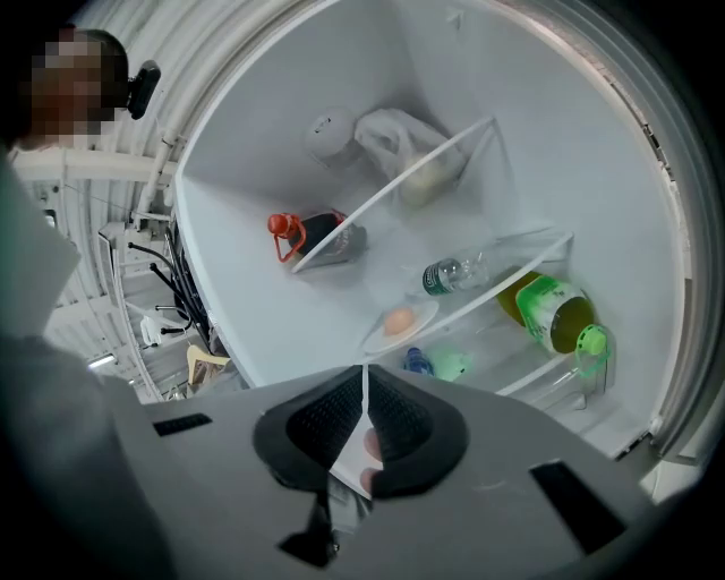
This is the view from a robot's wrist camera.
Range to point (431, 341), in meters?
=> 0.498
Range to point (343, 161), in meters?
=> 0.373
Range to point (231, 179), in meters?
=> 0.244
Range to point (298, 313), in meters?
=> 0.256
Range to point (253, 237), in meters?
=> 0.255
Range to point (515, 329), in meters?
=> 0.394
